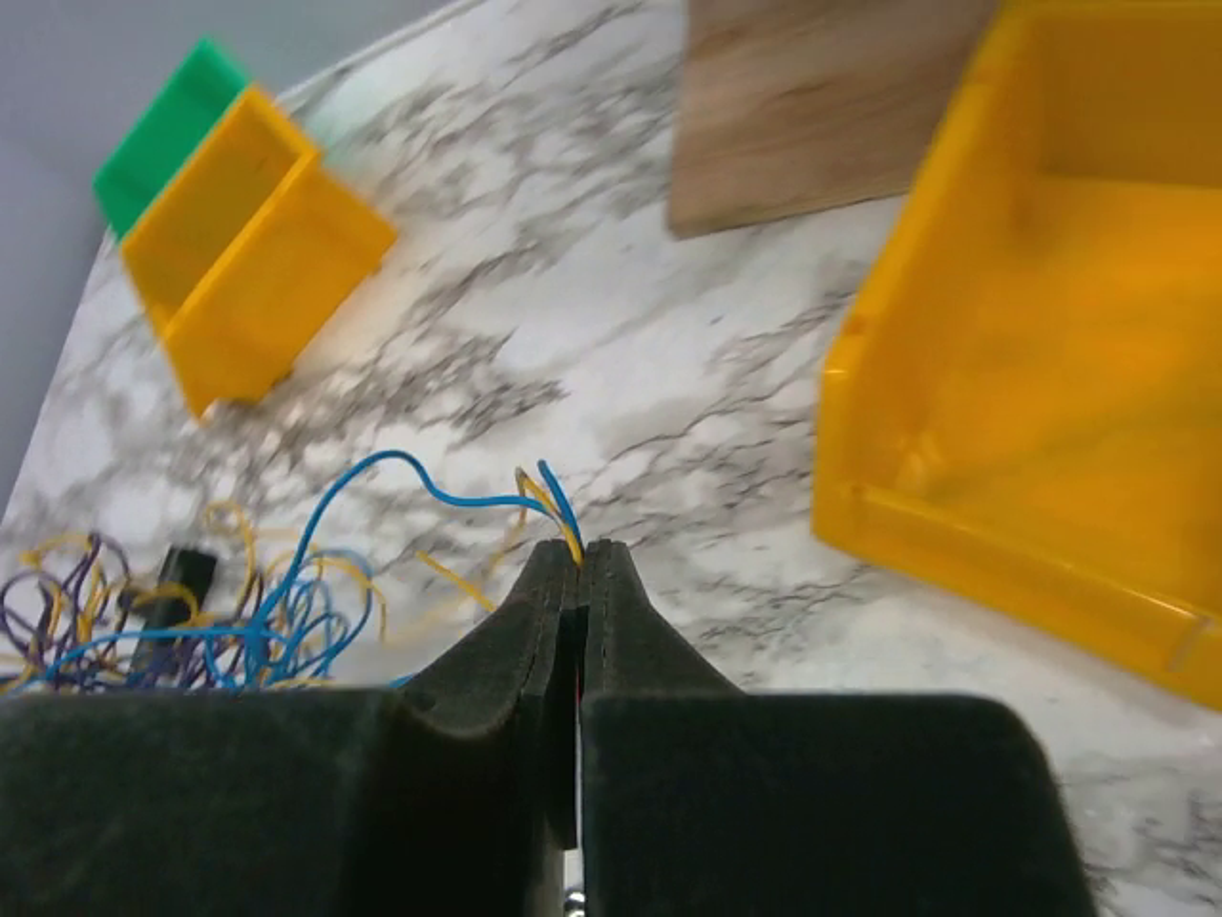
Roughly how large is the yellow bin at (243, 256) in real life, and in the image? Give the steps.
Physical span ≈ 13.7 cm
Edges: (166, 350), (322, 164)
Span in pixels = sqrt((322 - 166)^2 + (350 - 164)^2) = 243 px
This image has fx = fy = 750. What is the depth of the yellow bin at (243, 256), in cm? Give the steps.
Distance from the camera = focal length * physical span / span in pixels = 750 * 13.7 / 243 = 42.3 cm
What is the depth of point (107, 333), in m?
0.64
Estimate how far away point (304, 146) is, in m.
0.41
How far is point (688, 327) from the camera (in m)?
0.34
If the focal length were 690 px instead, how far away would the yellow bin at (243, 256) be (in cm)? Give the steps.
Distance from the camera = focal length * physical span / span in pixels = 690 * 13.7 / 243 = 38.9 cm
